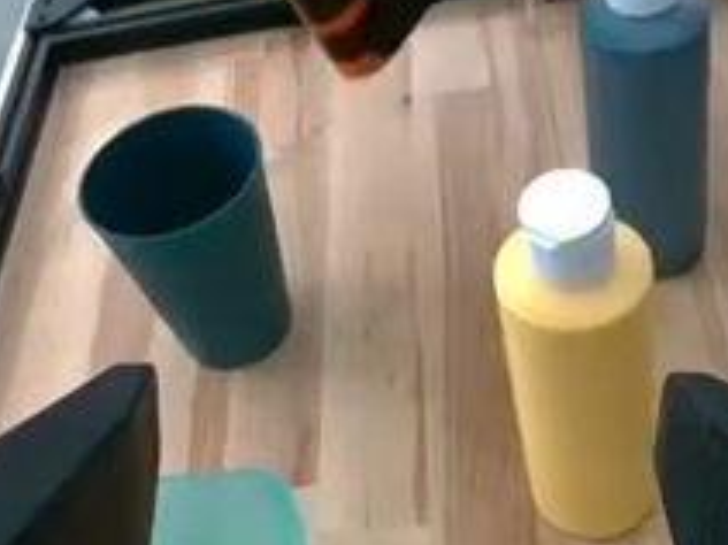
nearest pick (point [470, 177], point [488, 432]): point [488, 432]
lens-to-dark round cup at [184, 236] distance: 45 cm
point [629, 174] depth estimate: 47 cm
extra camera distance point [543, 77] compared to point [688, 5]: 20 cm
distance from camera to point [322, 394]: 51 cm
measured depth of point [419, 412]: 49 cm
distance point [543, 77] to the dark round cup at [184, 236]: 26 cm
